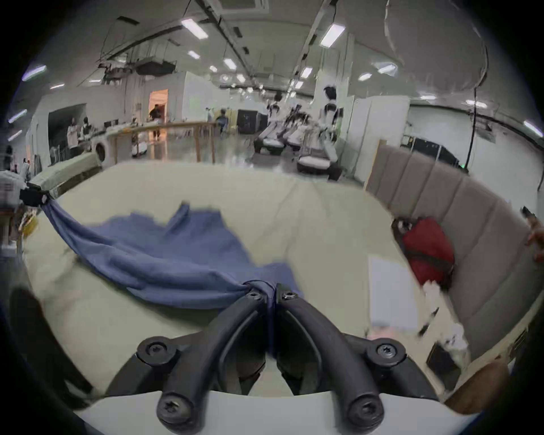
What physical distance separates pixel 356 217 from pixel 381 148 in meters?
0.575

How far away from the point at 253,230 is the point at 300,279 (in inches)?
7.77

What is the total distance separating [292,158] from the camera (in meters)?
3.785

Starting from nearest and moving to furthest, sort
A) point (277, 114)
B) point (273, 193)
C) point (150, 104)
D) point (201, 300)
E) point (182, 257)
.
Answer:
1. point (201, 300)
2. point (182, 257)
3. point (273, 193)
4. point (277, 114)
5. point (150, 104)

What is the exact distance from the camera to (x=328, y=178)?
7.660 feet

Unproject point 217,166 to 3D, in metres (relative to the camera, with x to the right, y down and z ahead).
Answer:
(-0.354, -0.333, 0.972)

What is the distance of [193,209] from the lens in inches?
19.34

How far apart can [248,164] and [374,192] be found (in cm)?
245.4

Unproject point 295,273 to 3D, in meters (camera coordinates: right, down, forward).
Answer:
(0.051, 0.125, 0.343)

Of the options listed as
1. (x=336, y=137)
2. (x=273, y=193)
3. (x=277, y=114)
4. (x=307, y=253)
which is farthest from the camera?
(x=277, y=114)

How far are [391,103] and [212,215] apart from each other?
3116 mm

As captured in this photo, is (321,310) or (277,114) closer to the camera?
(321,310)

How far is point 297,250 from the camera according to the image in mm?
410

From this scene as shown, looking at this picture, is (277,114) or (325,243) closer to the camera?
(325,243)

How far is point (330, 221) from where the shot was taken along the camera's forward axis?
0.560 meters

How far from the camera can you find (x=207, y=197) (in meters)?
0.591

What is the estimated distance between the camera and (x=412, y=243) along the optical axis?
1.278ft

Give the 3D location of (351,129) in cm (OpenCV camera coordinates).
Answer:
(185.0, -204.8, 309.5)

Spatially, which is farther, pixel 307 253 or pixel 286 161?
pixel 286 161

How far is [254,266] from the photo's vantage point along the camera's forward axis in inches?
13.66

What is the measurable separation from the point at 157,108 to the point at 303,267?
8571 millimetres

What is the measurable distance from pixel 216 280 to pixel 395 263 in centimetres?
48.8

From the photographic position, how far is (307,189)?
2.674ft
